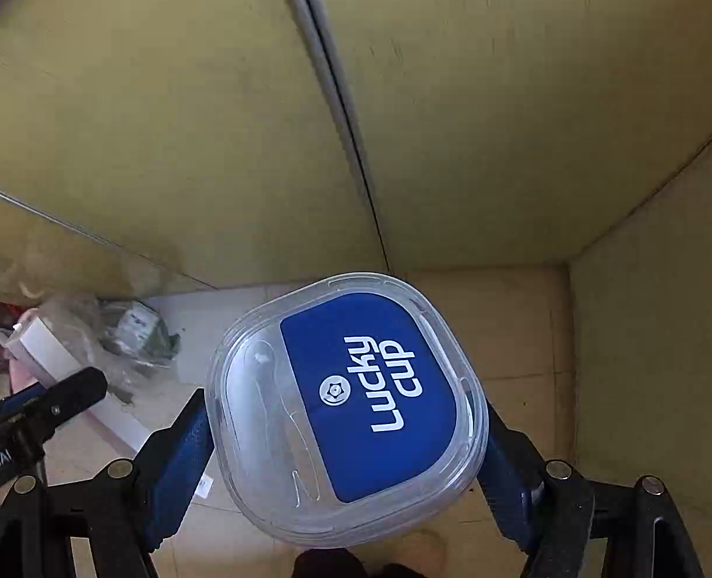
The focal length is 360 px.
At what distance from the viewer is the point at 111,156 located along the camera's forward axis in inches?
7.90

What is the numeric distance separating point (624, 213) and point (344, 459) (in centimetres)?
43.1

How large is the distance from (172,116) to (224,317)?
0.550 metres

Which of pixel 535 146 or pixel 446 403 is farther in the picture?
pixel 535 146

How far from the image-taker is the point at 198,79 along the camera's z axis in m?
0.154

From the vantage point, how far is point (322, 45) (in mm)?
146

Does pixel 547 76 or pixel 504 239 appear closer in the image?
pixel 547 76

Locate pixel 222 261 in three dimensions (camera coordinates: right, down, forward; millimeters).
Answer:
(-177, -38, 460)

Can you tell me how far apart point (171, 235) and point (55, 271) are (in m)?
0.275

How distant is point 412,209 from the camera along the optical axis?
33.9 cm

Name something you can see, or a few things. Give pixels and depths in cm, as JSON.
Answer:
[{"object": "blue cup", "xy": [346, 409], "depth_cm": 8.5}]

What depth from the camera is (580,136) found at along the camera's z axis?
0.207 metres

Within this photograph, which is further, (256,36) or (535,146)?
(535,146)

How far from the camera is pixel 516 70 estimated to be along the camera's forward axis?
15.7cm

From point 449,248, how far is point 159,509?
0.438 m

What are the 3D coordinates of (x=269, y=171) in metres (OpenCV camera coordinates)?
(-0.064, -0.089, 0.256)

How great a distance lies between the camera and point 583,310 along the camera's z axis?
0.506 metres

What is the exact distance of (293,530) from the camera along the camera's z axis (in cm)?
7.3
